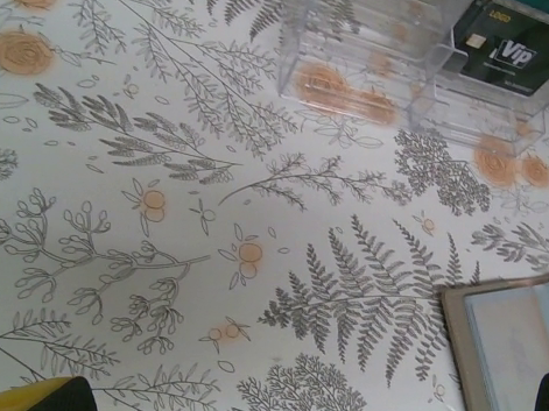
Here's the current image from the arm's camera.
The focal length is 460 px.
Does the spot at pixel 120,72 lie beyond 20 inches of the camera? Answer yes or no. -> No.
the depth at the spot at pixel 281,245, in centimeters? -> ~25.7 centimeters.
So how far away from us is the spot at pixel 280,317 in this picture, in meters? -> ~0.241 meters.
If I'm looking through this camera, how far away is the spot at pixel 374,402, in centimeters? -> ~23.9 centimeters.
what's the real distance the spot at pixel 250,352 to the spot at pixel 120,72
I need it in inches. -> ~6.7 inches.
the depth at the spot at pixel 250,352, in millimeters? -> ~229 millimeters.
